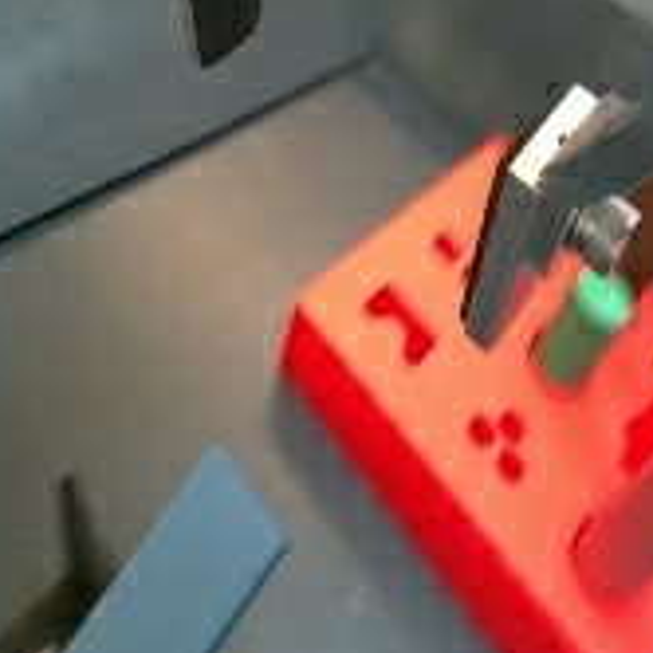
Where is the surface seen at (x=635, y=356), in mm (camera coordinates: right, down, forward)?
(202, 14, 406)

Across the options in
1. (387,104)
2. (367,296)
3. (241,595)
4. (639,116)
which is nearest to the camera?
(639,116)

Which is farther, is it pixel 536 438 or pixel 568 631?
pixel 536 438

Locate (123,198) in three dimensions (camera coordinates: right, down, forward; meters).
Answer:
(-0.142, -0.067, 0.424)

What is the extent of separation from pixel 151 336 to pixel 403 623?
7.53 inches

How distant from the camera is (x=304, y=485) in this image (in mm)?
356

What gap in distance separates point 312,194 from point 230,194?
6.5 cm

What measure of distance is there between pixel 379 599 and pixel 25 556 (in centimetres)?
18.0

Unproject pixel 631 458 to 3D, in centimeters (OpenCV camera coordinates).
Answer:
(17.3, 5.6, 35.5)

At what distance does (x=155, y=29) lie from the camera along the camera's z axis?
439 millimetres

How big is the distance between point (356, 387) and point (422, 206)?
0.421 feet

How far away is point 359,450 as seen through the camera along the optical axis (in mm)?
363

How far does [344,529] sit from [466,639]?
0.078 metres

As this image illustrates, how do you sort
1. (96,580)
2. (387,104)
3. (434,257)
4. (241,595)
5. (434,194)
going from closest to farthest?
1. (241,595)
2. (96,580)
3. (434,257)
4. (434,194)
5. (387,104)

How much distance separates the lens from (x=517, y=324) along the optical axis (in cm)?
39.1

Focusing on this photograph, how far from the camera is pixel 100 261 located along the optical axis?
1.287ft

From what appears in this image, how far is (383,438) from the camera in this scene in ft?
1.127

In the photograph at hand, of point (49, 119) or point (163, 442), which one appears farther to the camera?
point (49, 119)

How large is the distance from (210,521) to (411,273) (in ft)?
0.668

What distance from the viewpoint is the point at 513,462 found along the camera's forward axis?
34.4 centimetres

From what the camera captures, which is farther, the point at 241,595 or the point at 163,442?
the point at 163,442

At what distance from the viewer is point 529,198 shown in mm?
105

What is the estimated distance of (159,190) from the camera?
17.17 inches
